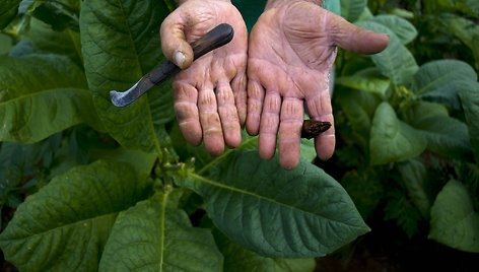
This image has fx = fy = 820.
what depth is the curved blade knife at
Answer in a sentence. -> From the viewpoint of this photo, the curved blade knife is 93.7 cm away.
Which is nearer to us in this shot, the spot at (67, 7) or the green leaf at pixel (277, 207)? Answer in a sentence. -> Measured from the camera, the closer of the spot at (67, 7) and the green leaf at pixel (277, 207) is the green leaf at pixel (277, 207).
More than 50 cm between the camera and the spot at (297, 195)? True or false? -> True
